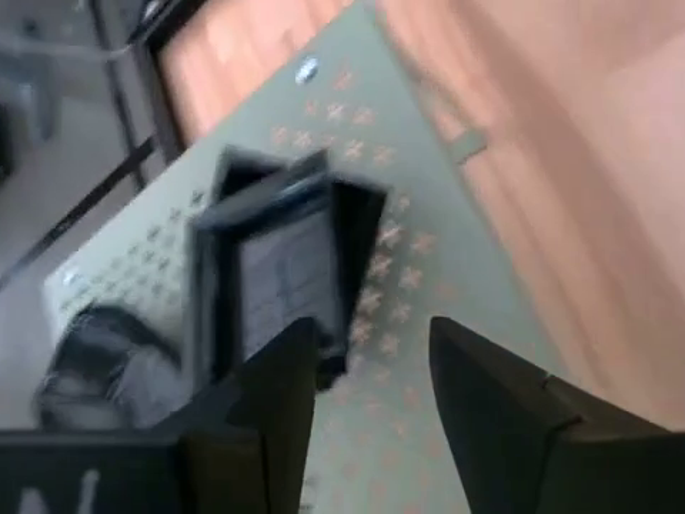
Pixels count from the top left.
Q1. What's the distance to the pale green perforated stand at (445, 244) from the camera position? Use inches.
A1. about 5 in

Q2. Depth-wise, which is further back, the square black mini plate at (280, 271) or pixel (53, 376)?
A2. pixel (53, 376)

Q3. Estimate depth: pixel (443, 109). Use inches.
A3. about 12 in

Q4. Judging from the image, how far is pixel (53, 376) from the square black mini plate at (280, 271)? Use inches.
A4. about 6 in

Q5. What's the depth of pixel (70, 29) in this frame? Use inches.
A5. about 88 in

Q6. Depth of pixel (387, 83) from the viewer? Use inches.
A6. about 6 in

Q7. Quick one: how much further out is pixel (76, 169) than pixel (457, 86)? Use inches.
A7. about 72 in

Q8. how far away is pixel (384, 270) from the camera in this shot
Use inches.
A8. about 6 in

